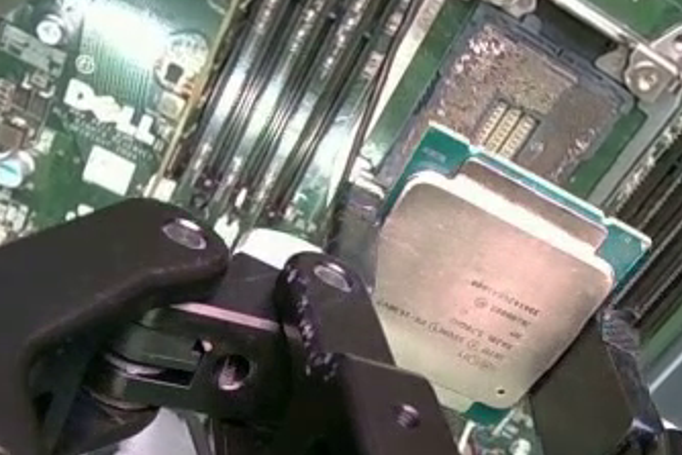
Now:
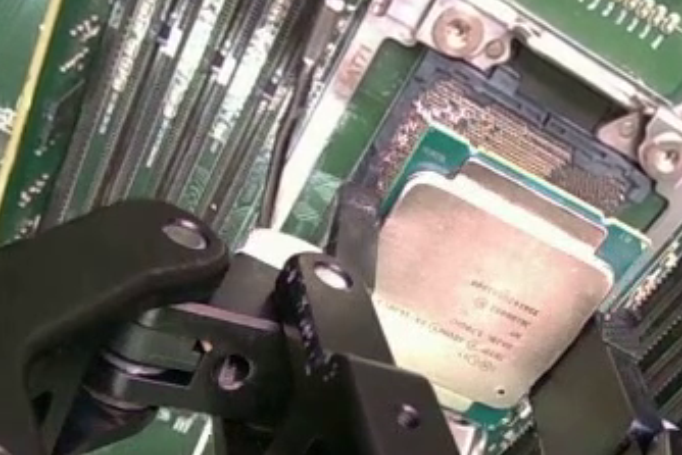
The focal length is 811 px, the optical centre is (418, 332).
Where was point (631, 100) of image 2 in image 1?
[620, 37]
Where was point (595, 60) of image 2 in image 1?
[594, 9]
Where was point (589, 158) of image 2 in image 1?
[590, 81]
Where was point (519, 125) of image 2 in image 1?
[541, 56]
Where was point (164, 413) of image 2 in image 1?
hidden
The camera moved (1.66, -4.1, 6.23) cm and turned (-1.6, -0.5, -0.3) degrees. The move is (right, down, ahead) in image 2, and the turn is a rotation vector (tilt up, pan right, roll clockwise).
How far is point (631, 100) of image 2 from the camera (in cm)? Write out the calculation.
Same point in image 1: (620, 37)
Lens distortion: small
With the camera's turn undone = (620, 37) rotated by (1.6, 0.5, 0.3) degrees = (631, 11)
Parallax in y = 11 - 100 = -89 px
Pixels from centre = 11 - 332 = -321 px
Depth = (focal length × move down - pixels from centre × move ahead) / parallax = (811 × (-4.1) - (-321) × 6.23) / (-89) = (-3325.1 - (-1999.83)) / (-89) = -1325.27 / (-89) = 14.9 cm
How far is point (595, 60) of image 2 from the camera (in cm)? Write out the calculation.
Same point in image 1: (594, 9)
Lens distortion: small
With the camera's turn undone = (594, 9) rotated by (1.6, 0.5, 0.3) degrees = (605, -17)
Parallax in y = -17 - 60 = -77 px
Pixels from centre = -17 - 332 = -349 px
Depth = (focal length × move down - pixels from centre × move ahead) / parallax = (811 × (-4.1) - (-349) × 6.23) / (-77) = (-3325.1 - (-2174.27)) / (-77) = -1150.83 / (-77) = 14.9 cm
